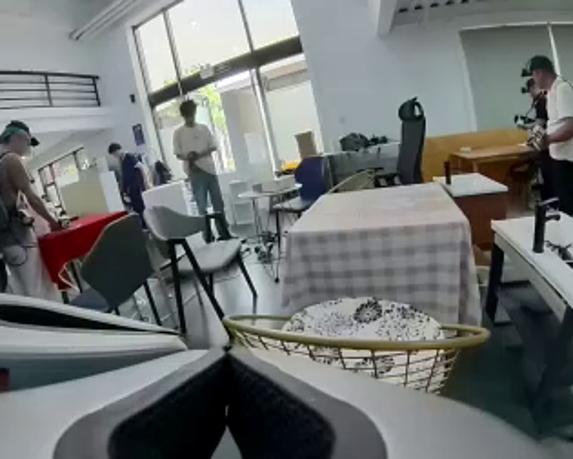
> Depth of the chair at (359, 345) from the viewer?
0.33 m
